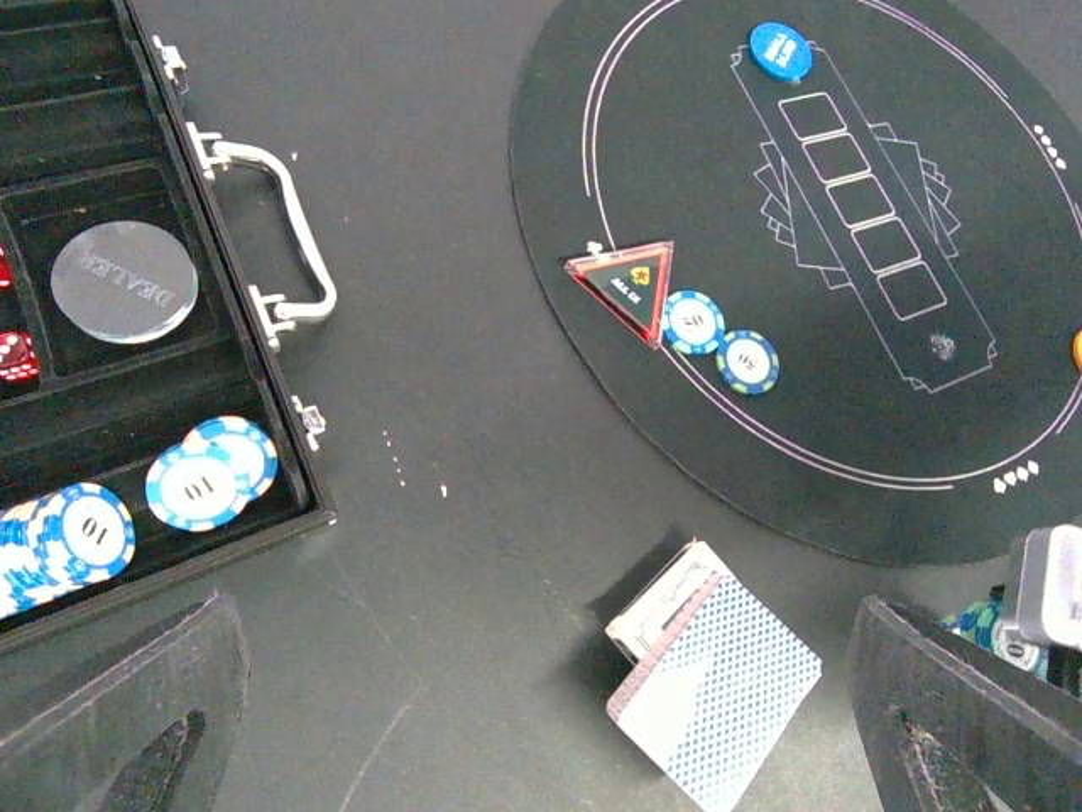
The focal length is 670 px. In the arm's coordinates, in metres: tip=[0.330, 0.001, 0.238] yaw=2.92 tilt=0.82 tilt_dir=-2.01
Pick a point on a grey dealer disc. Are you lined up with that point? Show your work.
Grey dealer disc: at (125, 283)
Going straight down, the gripper lands at: (437, 647)
Offset right in the picture ≈ -0.158 m
Offset up in the picture ≈ 0.158 m
Picture right, in the arm's axes = (cos(yaw), sin(yaw)) = (cos(2.92), sin(2.92)) = (-0.976, 0.220)
Picture up, in the arm's axes = (-sin(yaw), cos(yaw)) = (-0.220, -0.976)
Move = offset right · picture right + offset up · picture up = -0.158 · (-0.976, 0.220) + 0.158 · (-0.220, -0.976) = (0.119, -0.189) m
Goal = tip + move = (0.330, 0.001) + (0.119, -0.189) = (0.449, -0.188) m
Distance to move = √(0.119² + (-0.189)²) = 0.223 m
Lined up (within 0.02 m)? 0.223 ≥ 0.02, so no
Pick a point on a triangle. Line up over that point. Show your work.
Triangle: at (626, 279)
Going straight down, the gripper lands at: (437, 647)
Offset right in the picture ≈ 0.094 m
Offset up in the picture ≈ 0.202 m
Picture right, in the arm's axes = (cos(yaw), sin(yaw)) = (cos(2.92), sin(2.92)) = (-0.976, 0.220)
Picture up, in the arm's axes = (-sin(yaw), cos(yaw)) = (-0.220, -0.976)
Move = offset right · picture right + offset up · picture up = 0.094 · (-0.976, 0.220) + 0.202 · (-0.220, -0.976) = (-0.136, -0.176) m
Goal = tip + move = (0.330, 0.001) + (-0.136, -0.176) = (0.194, -0.175) m
Distance to move = √((-0.136)² + (-0.176)²) = 0.222 m
Already lined up (within 0.02 m)? 0.222 ≥ 0.02, so no
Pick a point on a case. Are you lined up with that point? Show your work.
Case: at (98, 142)
Going straight down, the gripper lands at: (437, 647)
Offset right in the picture ≈ -0.183 m
Offset up in the picture ≈ 0.229 m
Picture right, in the arm's axes = (cos(yaw), sin(yaw)) = (cos(2.92), sin(2.92)) = (-0.976, 0.220)
Picture up, in the arm's axes = (-sin(yaw), cos(yaw)) = (-0.220, -0.976)
Move = offset right · picture right + offset up · picture up = -0.183 · (-0.976, 0.220) + 0.229 · (-0.220, -0.976) = (0.128, -0.264) m
Goal = tip + move = (0.330, 0.001) + (0.128, -0.264) = (0.458, -0.263) m
Distance to move = √(0.128² + (-0.264)²) = 0.293 m
Lined up (within 0.02 m)? 0.293 ≥ 0.02, so no
